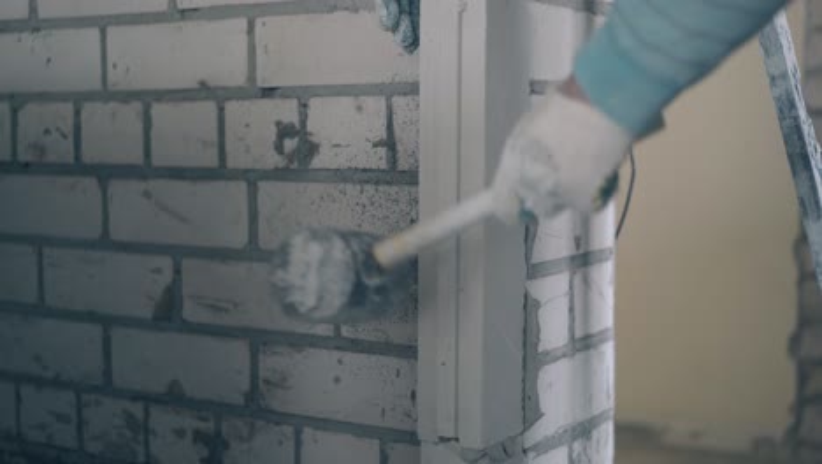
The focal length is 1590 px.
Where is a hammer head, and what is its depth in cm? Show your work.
Pixel: (334, 278)
Endpoints: (271, 269), (406, 289)
Apparent size = √((406 − 271)² + (289 − 269)²) = 136 px
Physical size ≈ 15.9 cm
Depth = focal length × physical size / apparent size = 1590 × 15.9 / 136 = 185.9 cm
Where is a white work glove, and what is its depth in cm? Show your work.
Pixel: (559, 160)
Endpoints: (496, 208), (610, 120)
Apparent size = √((610 − 496)² + (208 − 120)²) = 144 px
Physical size ≈ 15.4 cm
Depth = focal length × physical size / apparent size = 1590 × 15.4 / 144 = 170.0 cm
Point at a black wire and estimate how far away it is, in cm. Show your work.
Pixel: (627, 195)
Endpoints: (619, 238), (633, 150)
Apparent size = √((633 − 619)² + (238 − 150)²) = 89 px
Physical size ≈ 12.8 cm
Depth = focal length × physical size / apparent size = 1590 × 12.8 / 89 = 228.7 cm
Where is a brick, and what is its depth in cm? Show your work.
Pixel: (329, 51)
Endpoints: (257, 46), (417, 57)
Apparent size = √((417 − 257)² + (57 − 46)²) = 160 px
Physical size ≈ 21.5 cm
Depth = focal length × physical size / apparent size = 1590 × 21.5 / 160 = 213.7 cm
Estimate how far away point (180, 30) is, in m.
2.276
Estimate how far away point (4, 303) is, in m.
2.504
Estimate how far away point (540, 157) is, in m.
1.705
